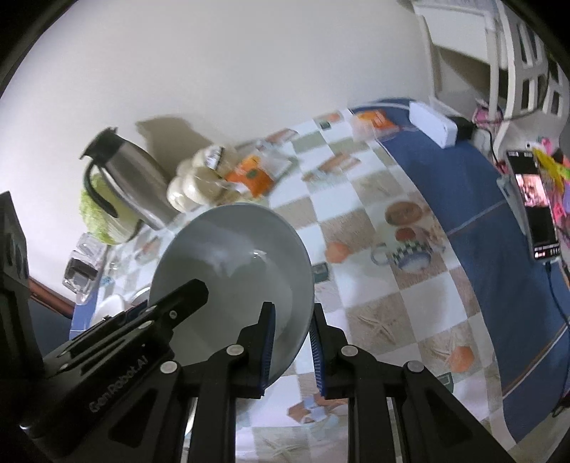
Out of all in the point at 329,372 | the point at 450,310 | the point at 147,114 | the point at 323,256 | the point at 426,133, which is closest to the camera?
the point at 329,372

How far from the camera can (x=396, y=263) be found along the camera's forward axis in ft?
0.765

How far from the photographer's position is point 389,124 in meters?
0.307

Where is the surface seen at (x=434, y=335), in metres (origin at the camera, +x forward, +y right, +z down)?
(0.178, 0.151, 0.087)

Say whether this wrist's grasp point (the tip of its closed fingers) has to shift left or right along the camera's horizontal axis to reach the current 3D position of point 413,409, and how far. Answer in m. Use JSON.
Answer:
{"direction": "right", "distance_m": 0.037}

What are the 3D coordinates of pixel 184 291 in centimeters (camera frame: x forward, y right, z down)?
(12.8, -6.7, 2.6)

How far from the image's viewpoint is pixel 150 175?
38.6 centimetres

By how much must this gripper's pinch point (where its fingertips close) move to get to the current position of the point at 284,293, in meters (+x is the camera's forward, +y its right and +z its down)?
(0.009, -0.004, -0.009)

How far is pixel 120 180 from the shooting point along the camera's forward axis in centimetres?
34.4

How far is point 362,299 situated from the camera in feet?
0.753

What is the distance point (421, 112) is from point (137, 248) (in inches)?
27.96

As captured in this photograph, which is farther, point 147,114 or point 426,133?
point 147,114

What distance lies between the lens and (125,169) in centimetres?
33.9

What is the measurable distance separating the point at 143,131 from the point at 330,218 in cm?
48.9

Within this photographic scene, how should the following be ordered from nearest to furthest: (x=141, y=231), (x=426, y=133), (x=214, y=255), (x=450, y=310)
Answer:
(x=214, y=255) < (x=450, y=310) < (x=426, y=133) < (x=141, y=231)

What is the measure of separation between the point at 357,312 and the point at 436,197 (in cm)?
19.4

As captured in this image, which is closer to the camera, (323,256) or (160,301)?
(160,301)

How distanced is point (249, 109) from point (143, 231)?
0.416 metres

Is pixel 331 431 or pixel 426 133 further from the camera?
pixel 426 133

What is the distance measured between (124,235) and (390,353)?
640 mm

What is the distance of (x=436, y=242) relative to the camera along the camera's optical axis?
22.3 cm

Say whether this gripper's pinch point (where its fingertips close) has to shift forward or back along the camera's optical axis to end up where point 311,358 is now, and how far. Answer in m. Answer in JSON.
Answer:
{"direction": "forward", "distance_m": 0.088}

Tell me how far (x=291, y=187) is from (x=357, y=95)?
31.1 cm

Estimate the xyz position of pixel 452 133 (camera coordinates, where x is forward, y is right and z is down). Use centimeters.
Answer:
(25.6, 28.2, -20.2)

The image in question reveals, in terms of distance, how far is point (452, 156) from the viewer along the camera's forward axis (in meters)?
0.272

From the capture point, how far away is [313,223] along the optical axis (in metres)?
0.302

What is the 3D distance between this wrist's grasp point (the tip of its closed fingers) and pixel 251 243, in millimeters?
53
